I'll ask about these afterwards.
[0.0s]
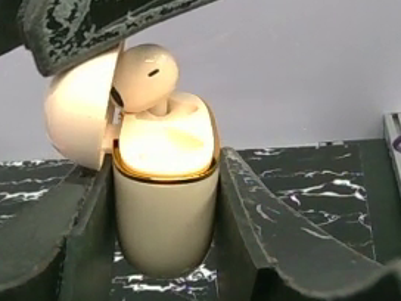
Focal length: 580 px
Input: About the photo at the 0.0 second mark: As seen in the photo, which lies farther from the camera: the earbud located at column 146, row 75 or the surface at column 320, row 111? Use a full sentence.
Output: Looking at the earbud located at column 146, row 75 and the surface at column 320, row 111, the one further back is the surface at column 320, row 111.
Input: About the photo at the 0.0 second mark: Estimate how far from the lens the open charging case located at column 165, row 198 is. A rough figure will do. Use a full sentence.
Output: The z-distance from the camera to the open charging case located at column 165, row 198 is 4 inches.
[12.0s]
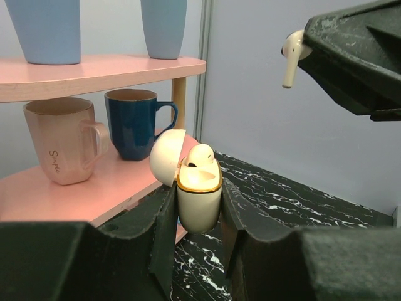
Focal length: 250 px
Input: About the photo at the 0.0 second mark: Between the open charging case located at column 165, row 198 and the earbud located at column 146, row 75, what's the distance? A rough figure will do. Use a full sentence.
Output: As the crow flies, the open charging case located at column 165, row 198 to the earbud located at column 146, row 75 is 1 inch.
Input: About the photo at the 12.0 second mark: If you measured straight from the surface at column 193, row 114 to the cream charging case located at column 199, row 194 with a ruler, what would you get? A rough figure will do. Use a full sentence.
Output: The estimated distance from the cream charging case located at column 199, row 194 to the surface at column 193, row 114 is 37 inches.
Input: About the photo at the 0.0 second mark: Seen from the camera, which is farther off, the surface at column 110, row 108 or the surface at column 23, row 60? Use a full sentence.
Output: Of the surface at column 110, row 108 and the surface at column 23, row 60, the one with the larger depth is the surface at column 23, row 60.
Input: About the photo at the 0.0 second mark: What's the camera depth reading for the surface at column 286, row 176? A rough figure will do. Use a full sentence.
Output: Seen from the camera, the surface at column 286, row 176 lies at a depth of 30 inches.
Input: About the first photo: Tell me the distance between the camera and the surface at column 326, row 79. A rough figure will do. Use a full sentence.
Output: The distance between the lens and the surface at column 326, row 79 is 33 inches.
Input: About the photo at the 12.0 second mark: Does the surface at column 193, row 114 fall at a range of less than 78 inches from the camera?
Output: yep
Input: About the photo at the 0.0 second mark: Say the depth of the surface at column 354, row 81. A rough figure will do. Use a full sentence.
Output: Relative to the camera, the surface at column 354, row 81 sits at a depth of 33 inches.
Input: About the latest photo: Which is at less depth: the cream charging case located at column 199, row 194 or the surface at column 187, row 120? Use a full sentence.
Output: Weighing the cream charging case located at column 199, row 194 against the surface at column 187, row 120 for camera distance, the nearer is the cream charging case located at column 199, row 194.
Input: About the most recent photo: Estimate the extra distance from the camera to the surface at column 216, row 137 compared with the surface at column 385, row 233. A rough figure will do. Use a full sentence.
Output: With the surface at column 385, row 233 set to zero depth, the surface at column 216, row 137 sits at 39 inches.
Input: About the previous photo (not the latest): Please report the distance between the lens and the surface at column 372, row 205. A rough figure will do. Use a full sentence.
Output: The distance between the lens and the surface at column 372, row 205 is 27 inches.
